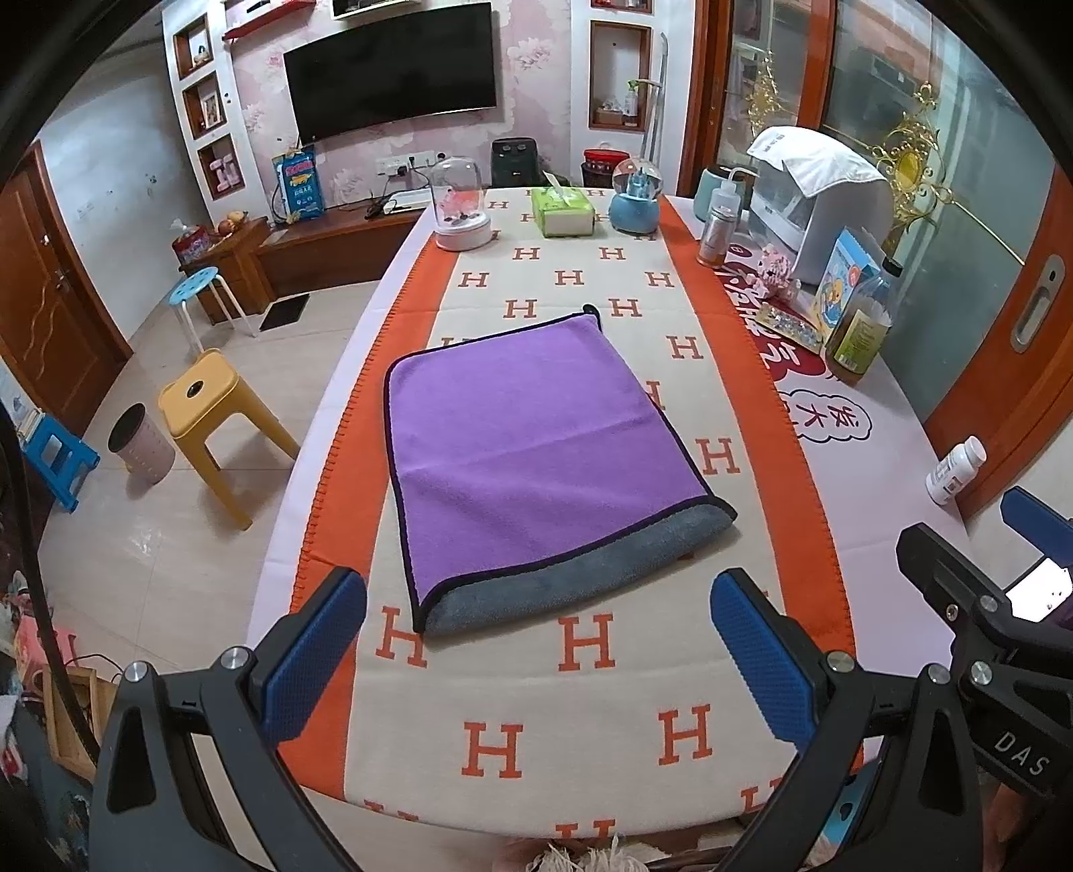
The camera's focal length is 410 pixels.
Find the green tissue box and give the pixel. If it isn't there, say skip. (562,211)
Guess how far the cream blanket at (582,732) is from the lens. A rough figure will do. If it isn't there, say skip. About 263 mm
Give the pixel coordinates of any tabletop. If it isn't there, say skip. (321,429)
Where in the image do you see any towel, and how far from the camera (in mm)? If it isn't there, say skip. (536,450), 410 mm
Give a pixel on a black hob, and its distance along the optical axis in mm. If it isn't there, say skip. skip
